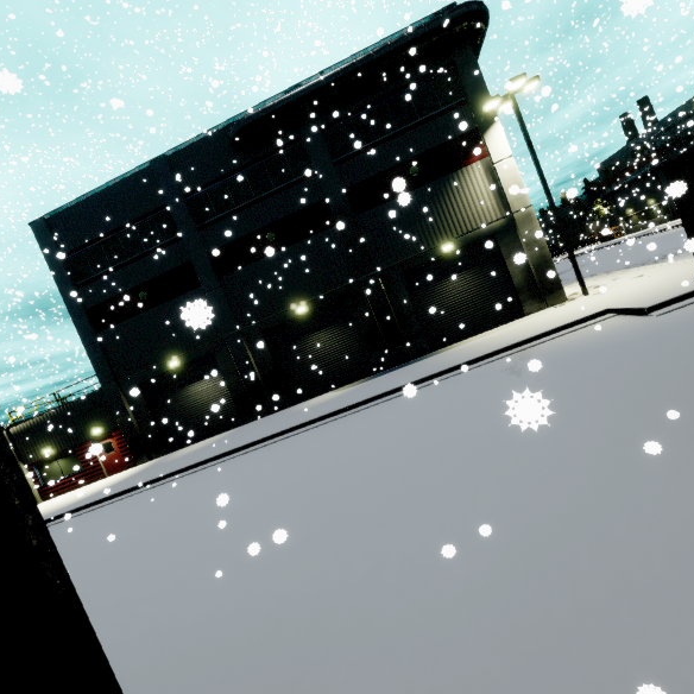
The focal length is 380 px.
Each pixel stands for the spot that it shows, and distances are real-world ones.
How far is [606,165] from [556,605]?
215 feet

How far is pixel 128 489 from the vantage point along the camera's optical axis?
1652 cm

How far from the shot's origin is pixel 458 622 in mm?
3688

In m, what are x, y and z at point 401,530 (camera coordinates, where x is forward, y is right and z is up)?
(5.59, 0.80, -2.69)

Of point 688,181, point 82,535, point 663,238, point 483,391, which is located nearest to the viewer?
point 688,181

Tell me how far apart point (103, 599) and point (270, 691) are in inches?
218

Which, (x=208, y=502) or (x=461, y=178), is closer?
(x=208, y=502)

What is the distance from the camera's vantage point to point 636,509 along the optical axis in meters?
4.11

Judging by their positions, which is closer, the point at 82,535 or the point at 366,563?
the point at 366,563

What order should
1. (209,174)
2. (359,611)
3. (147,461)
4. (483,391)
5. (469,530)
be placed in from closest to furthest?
(359,611), (469,530), (483,391), (209,174), (147,461)

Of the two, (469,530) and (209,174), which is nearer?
(469,530)

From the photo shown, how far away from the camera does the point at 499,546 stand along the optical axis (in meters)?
4.44

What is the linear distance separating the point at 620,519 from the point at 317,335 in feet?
56.8

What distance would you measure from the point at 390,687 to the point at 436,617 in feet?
2.52

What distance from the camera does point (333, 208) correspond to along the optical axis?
1920 cm

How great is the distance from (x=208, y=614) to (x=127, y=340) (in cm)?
1980

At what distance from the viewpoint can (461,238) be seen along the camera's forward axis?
18646mm

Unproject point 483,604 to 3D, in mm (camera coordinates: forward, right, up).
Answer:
(3758, 1352, -2545)

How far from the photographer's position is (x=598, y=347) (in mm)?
10116

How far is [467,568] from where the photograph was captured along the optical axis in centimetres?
431

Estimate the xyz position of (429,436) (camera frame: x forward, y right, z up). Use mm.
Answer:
(8802, 1930, -2080)

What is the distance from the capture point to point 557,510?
462 centimetres

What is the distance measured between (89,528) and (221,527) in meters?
11.5
